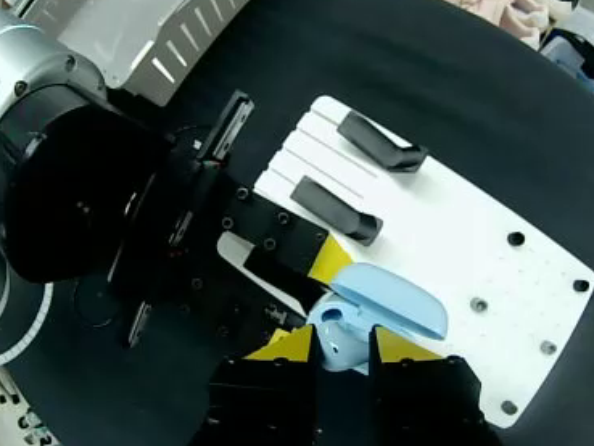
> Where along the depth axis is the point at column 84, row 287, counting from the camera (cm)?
30.9
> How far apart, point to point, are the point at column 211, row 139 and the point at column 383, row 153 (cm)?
14.1
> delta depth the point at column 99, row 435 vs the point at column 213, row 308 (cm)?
14.8
